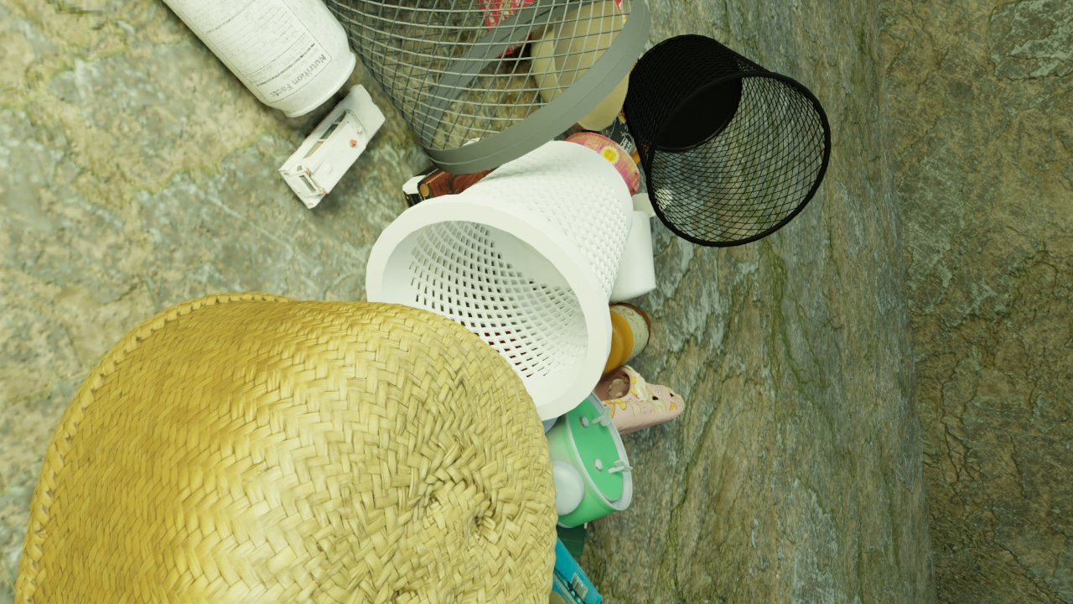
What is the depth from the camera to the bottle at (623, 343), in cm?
89.5
